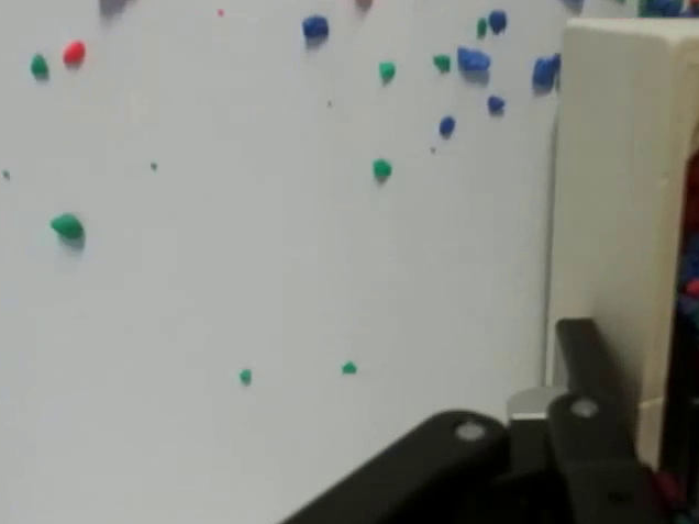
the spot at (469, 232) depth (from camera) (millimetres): 208
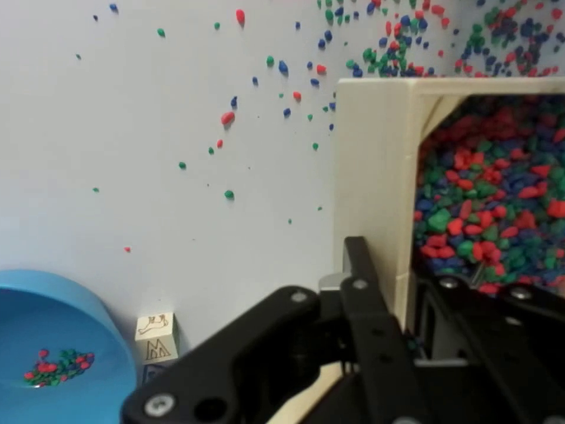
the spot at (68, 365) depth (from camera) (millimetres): 384
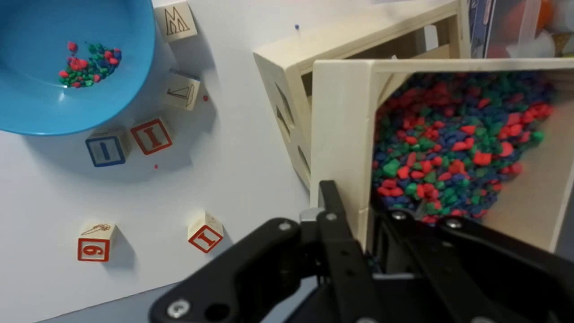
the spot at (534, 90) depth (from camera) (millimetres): 181
